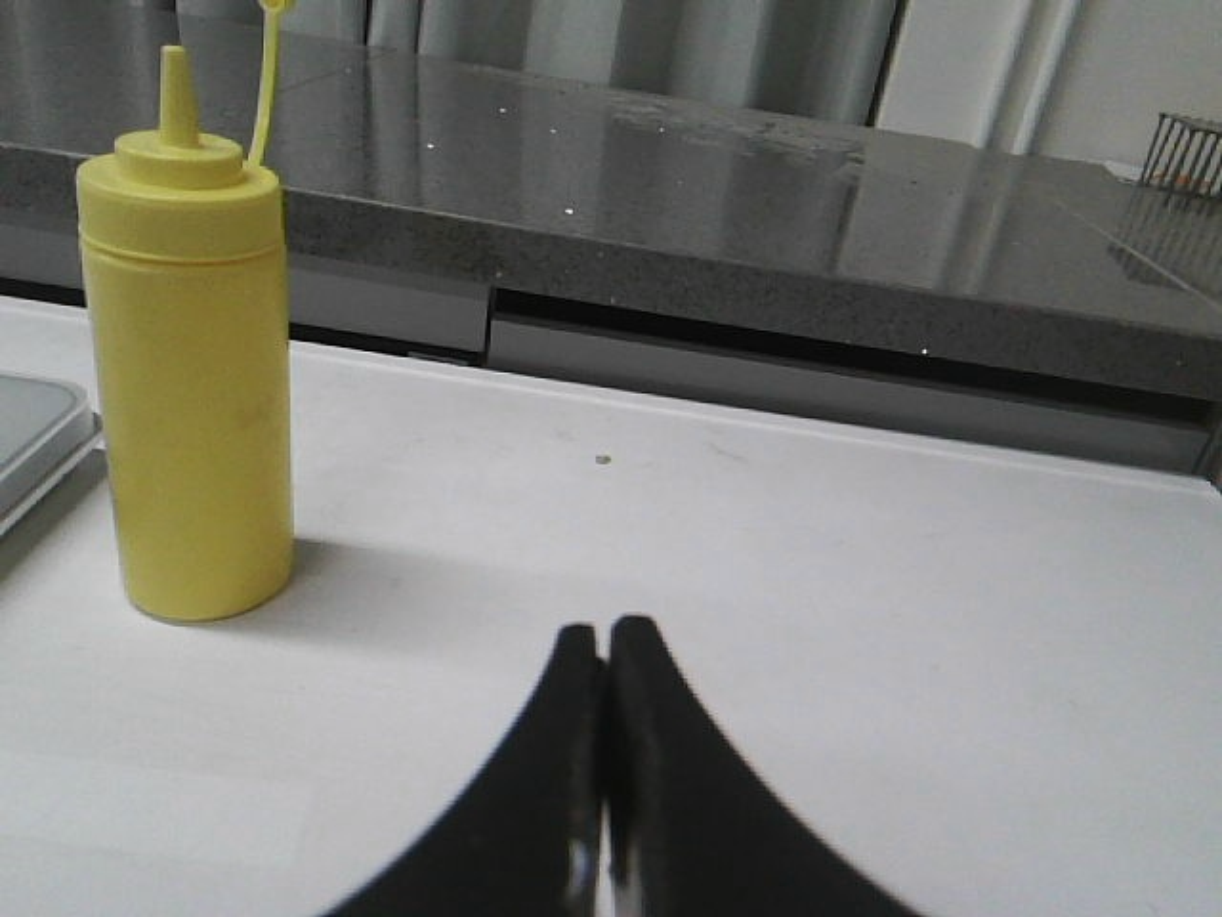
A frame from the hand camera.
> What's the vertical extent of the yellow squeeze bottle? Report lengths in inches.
about 6.9 inches
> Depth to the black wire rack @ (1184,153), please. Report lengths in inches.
about 38.6 inches
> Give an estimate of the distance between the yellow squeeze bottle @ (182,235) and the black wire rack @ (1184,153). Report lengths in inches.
about 40.6 inches
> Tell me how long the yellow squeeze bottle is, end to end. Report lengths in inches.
about 7.7 inches
